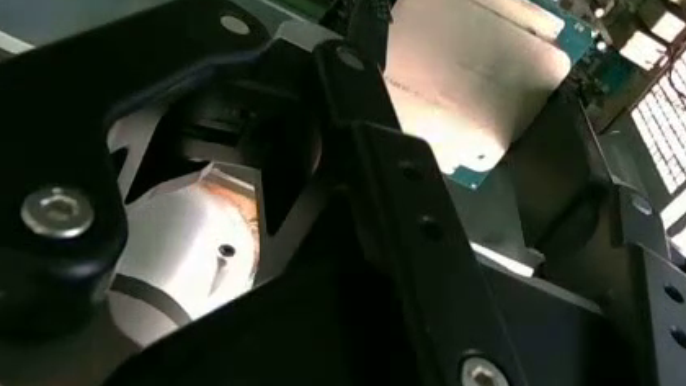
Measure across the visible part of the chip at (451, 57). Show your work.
Physical size ≈ 4.2 cm
Edges: (391, 18), (537, 113)
Apparent size = √((537 − 391)² + (113 − 18)²) = 174 px
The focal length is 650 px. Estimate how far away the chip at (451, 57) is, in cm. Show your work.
Distance = focal length × physical size / apparent size = 650 × 4.2 / 174 = 15.7 cm
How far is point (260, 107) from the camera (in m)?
0.103
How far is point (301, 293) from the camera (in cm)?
7.1
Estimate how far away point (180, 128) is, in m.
0.101
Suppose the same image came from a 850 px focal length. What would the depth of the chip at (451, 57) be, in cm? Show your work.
Distance = focal length × physical size / apparent size = 850 × 4.2 / 174 = 20.5 cm
